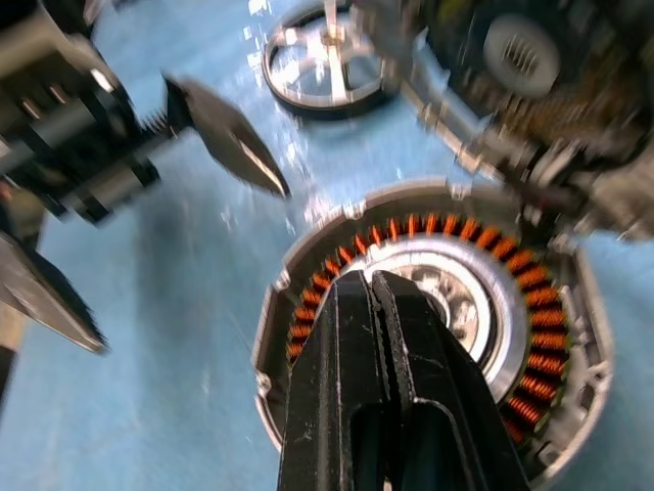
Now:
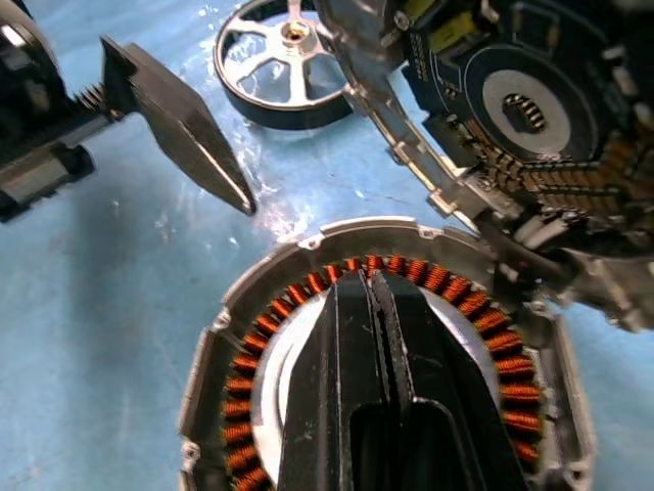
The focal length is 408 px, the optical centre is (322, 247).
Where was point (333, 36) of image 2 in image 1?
[362, 22]
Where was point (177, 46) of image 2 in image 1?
[230, 66]
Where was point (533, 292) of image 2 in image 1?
[554, 229]
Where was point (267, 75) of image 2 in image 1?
[310, 80]
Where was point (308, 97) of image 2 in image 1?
[347, 95]
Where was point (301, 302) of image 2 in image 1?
[348, 261]
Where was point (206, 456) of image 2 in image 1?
[276, 389]
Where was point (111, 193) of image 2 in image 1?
[181, 195]
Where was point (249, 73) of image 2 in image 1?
[294, 80]
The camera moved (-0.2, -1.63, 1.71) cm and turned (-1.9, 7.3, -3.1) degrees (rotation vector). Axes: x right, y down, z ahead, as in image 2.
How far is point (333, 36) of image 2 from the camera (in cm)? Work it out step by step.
In image 1: (362, 22)
Lens distortion: small
Corrected for the turn = (362, 22) rotated by (1.9, -7.3, 3.1) degrees = (323, 7)
Parallax in y = 7 - 36 = -29 px
Pixels from centre = 7 - 247 = -240 px
Depth = (focal length * move down - pixels from centre * move ahead) / parallax = (408 * (-1.63) - (-240) * 1.71) / (-29) = (-665.04 - (-410.4)) / (-29) = -254.64 / (-29) = 8.8 cm
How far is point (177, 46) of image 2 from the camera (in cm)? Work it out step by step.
In image 1: (230, 66)
Lens distortion: small
Corrected for the turn = (230, 66) rotated by (1.9, -7.3, 3.1) degrees = (183, 36)
Parallax in y = 36 - 46 = -10 px
Pixels from centre = 36 - 247 = -211 px
Depth = (focal length * move down - pixels from centre * move ahead) / parallax = (408 * (-1.63) - (-211) * 1.71) / (-10) = (-665.04 - (-360.81)) / (-10) = -304.23 / (-10) = 30.4 cm
